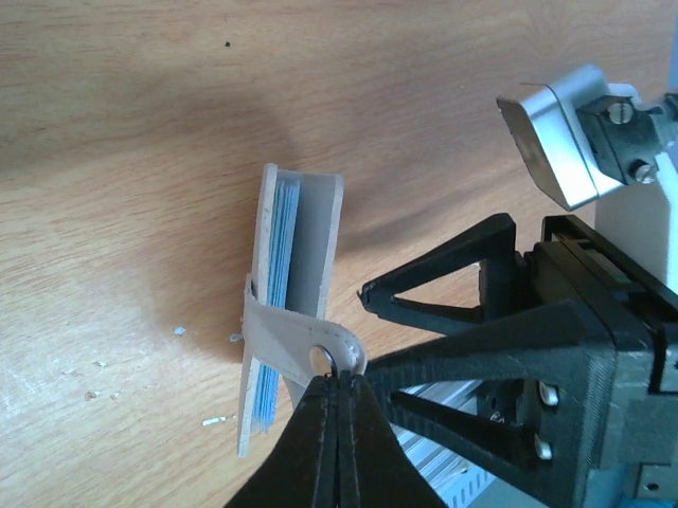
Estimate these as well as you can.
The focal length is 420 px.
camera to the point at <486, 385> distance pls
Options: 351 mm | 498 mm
351 mm
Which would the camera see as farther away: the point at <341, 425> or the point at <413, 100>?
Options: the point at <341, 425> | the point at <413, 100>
the point at <413, 100>
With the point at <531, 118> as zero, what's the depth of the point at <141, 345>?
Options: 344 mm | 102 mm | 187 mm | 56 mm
56 mm
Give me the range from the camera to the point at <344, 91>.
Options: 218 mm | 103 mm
218 mm
